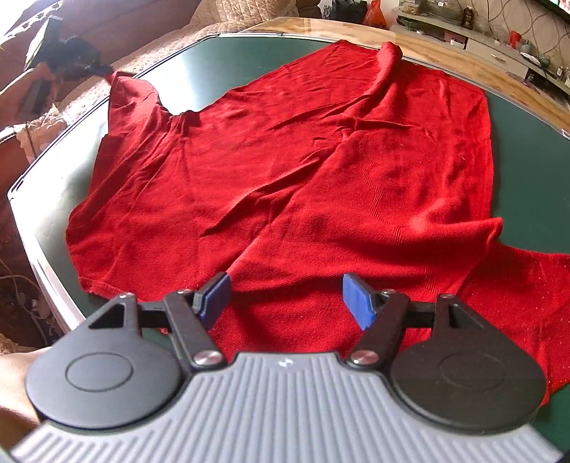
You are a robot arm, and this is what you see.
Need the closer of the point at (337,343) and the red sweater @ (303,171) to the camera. The point at (337,343).
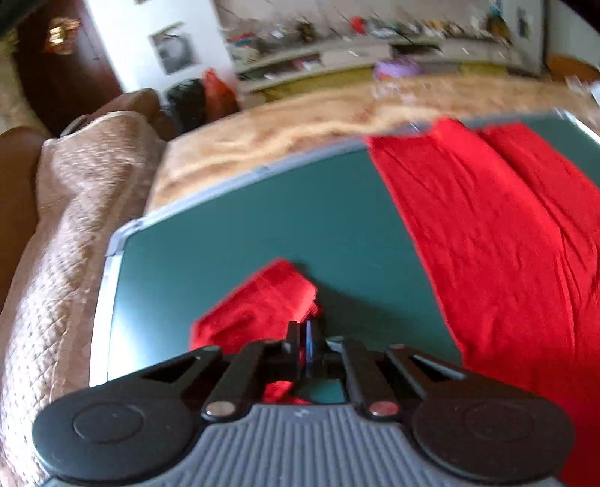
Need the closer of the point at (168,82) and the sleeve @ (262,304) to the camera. The sleeve @ (262,304).
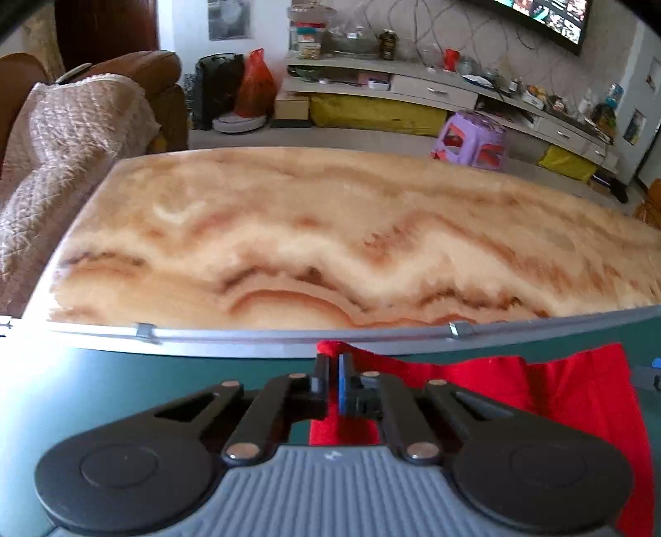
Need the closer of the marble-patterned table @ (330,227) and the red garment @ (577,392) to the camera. The red garment.
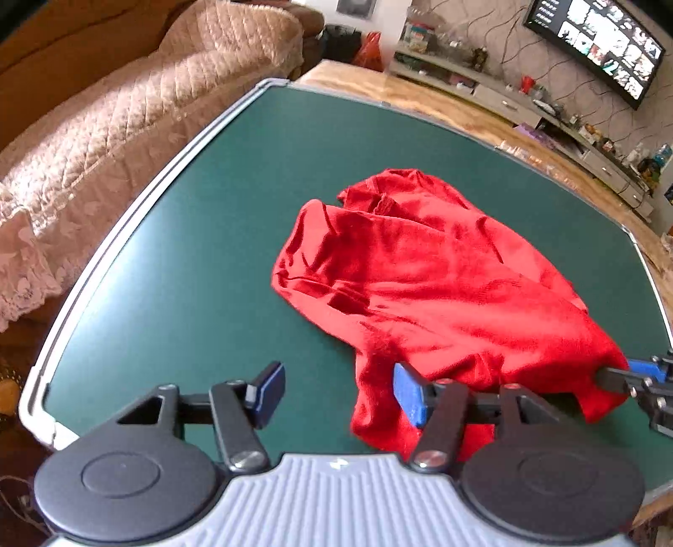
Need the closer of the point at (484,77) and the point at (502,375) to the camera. The point at (502,375).
